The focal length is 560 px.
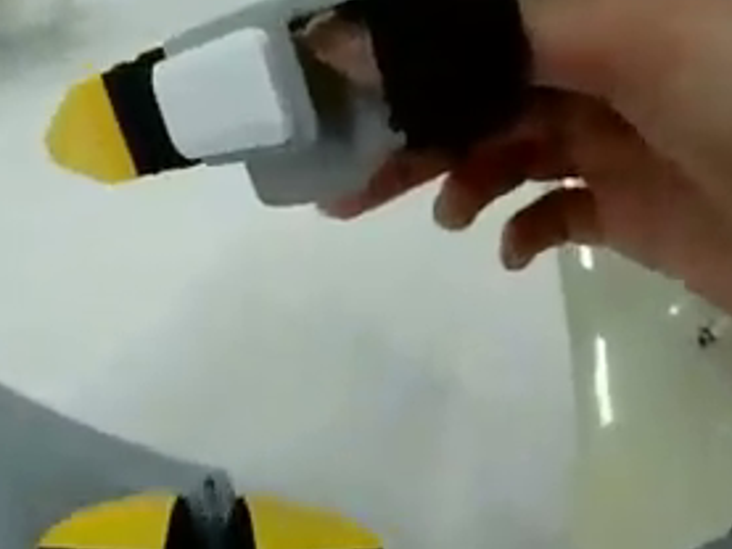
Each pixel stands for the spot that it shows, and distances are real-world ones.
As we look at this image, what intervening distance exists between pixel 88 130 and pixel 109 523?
8.6 centimetres

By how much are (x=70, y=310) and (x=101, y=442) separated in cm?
6.9

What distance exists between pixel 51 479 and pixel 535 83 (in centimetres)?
13.8

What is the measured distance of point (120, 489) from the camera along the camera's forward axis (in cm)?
12.1

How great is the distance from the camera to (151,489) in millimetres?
124

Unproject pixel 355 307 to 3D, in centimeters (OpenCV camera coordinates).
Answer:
(-0.4, 1.2, 21.3)

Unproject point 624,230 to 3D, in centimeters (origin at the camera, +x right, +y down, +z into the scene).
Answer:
(6.9, -1.0, 13.5)

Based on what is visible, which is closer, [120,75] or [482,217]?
[120,75]

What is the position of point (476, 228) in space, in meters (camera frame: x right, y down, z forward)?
(0.057, -0.023, 0.281)

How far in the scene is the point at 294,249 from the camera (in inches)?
9.30

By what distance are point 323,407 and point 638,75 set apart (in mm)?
131

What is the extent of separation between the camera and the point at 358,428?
167mm

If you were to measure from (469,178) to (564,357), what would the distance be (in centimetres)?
10.5

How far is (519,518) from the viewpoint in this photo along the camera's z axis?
15.2 cm

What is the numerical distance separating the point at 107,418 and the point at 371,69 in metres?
0.122

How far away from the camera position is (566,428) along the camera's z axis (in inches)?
7.30

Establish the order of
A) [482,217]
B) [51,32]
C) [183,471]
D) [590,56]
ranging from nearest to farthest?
1. [590,56]
2. [183,471]
3. [482,217]
4. [51,32]

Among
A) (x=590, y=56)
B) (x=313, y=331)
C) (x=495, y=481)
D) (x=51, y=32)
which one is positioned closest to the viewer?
(x=590, y=56)

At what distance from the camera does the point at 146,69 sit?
104mm

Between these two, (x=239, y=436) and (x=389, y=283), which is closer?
(x=239, y=436)

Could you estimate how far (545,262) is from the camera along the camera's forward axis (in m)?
0.269

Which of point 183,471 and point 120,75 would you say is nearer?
point 120,75

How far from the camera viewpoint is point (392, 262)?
24.2cm
